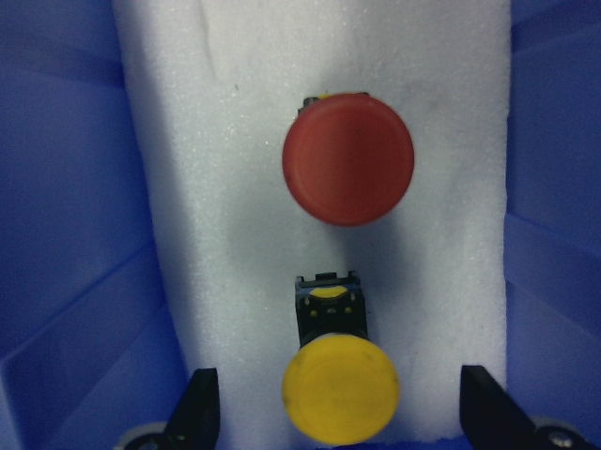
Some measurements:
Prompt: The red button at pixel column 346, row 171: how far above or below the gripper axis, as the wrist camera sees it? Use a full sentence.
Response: On the wrist cam picture, the red button at pixel column 346, row 171 is away from where the fingers aim, vertically, by 7.7 centimeters up.

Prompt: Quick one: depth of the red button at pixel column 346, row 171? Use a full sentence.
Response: The depth of the red button at pixel column 346, row 171 is 12.3 centimeters.

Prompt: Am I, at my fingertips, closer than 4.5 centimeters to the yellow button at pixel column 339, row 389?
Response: Yes.

